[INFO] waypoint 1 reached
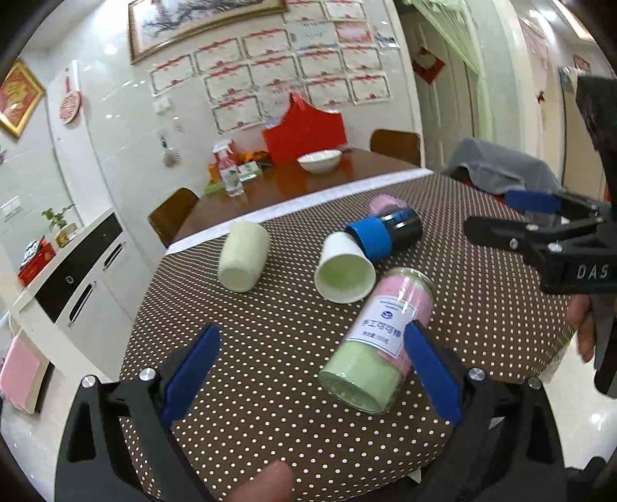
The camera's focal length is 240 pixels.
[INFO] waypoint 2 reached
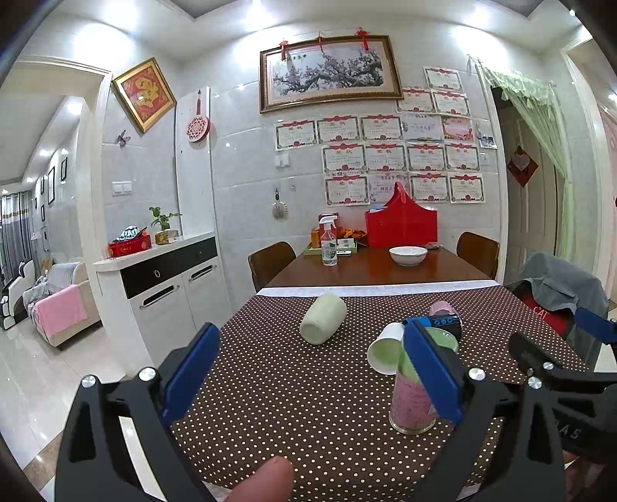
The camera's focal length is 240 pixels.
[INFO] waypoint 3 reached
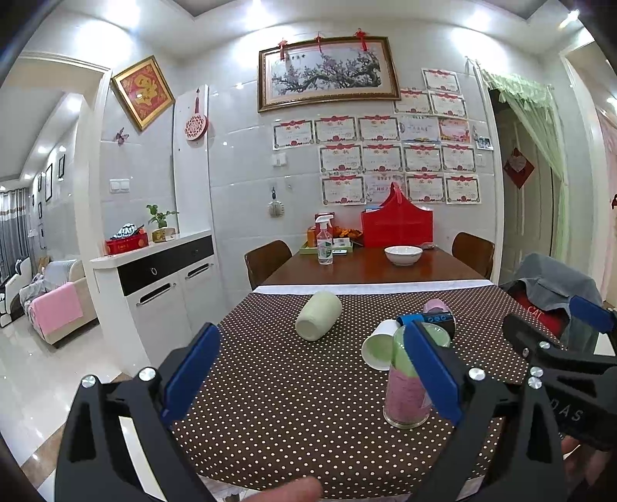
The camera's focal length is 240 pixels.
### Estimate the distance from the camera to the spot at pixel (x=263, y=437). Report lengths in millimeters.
246

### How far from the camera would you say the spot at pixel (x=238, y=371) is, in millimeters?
390

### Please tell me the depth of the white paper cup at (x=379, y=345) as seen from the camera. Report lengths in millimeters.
384

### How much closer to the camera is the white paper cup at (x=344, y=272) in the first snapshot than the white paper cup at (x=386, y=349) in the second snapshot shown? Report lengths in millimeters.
70

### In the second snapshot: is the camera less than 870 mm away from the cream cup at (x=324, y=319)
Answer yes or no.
Yes.

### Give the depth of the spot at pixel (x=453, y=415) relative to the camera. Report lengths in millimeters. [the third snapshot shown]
56

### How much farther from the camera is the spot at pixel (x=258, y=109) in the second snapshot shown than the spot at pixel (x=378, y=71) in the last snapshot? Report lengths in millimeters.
229

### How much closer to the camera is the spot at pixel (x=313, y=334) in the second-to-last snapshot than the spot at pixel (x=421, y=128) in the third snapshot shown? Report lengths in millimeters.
817

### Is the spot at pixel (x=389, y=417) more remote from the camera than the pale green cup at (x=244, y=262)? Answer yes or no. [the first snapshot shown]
No.

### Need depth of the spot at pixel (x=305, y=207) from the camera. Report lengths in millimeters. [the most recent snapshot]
1554

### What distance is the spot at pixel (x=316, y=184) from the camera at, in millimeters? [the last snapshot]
1504

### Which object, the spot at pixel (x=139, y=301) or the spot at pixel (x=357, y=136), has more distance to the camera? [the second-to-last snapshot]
spot at pixel (x=357, y=136)

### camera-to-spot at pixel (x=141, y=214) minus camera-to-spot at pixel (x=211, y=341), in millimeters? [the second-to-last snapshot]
1213

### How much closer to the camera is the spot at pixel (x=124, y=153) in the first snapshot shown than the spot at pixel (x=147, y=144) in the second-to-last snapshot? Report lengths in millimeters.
266

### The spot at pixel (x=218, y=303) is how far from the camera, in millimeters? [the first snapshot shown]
355

